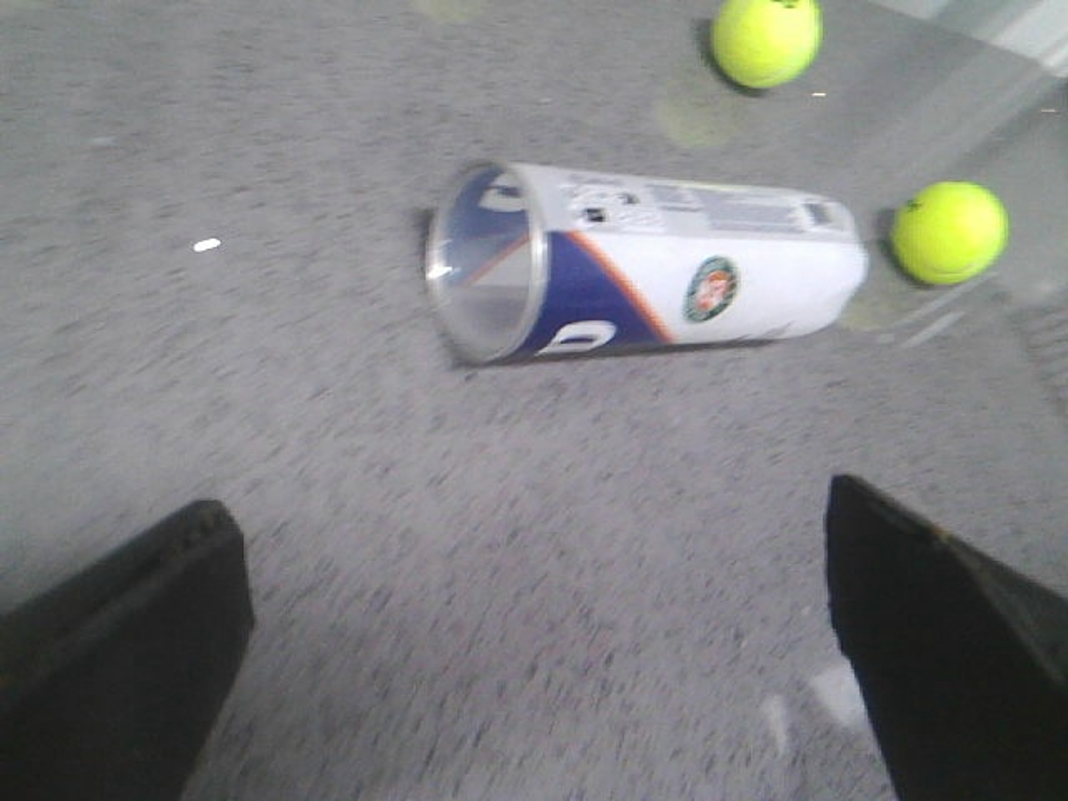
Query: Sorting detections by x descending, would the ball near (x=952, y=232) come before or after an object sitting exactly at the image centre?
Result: Before
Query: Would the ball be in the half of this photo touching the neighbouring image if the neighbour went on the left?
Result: No
